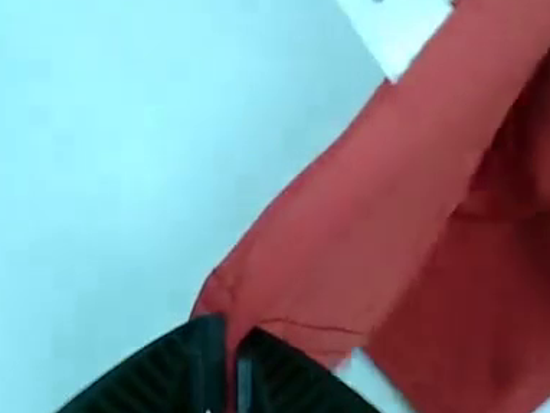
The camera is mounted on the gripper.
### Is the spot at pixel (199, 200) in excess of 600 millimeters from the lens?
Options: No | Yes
No

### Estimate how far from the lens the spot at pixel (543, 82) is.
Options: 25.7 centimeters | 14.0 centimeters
25.7 centimeters

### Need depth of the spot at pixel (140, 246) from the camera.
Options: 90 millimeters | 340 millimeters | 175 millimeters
340 millimeters

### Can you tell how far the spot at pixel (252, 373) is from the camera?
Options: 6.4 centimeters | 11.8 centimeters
11.8 centimeters

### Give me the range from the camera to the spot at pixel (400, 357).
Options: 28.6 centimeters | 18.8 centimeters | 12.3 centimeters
28.6 centimeters

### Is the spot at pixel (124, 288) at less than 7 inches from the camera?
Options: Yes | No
No

